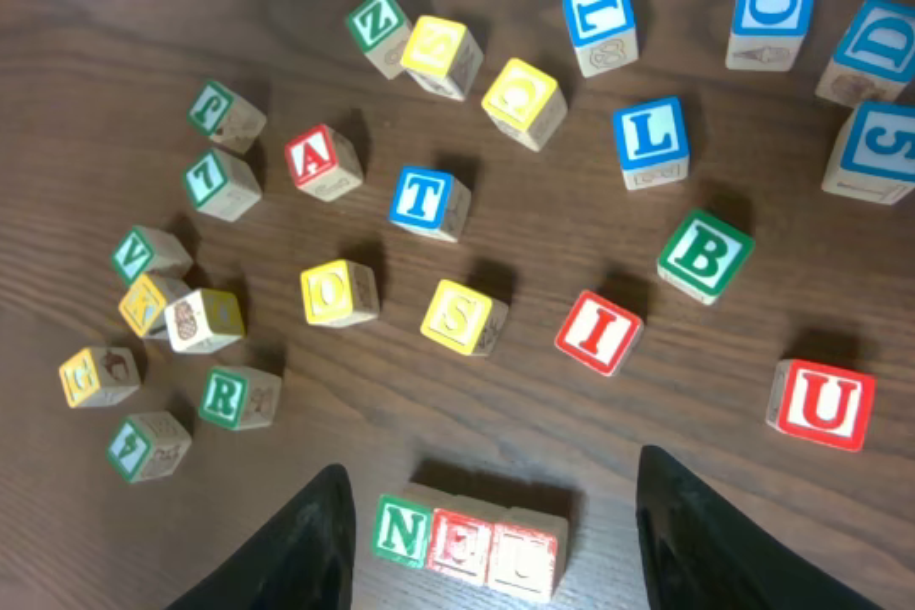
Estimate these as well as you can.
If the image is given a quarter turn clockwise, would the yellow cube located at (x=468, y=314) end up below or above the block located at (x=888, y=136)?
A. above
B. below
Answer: A
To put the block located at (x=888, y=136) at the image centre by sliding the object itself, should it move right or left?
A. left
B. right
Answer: A
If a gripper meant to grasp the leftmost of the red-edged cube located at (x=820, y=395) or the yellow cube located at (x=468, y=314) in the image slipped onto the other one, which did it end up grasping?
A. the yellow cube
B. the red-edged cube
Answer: B
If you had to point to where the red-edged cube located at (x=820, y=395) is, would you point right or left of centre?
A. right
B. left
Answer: A
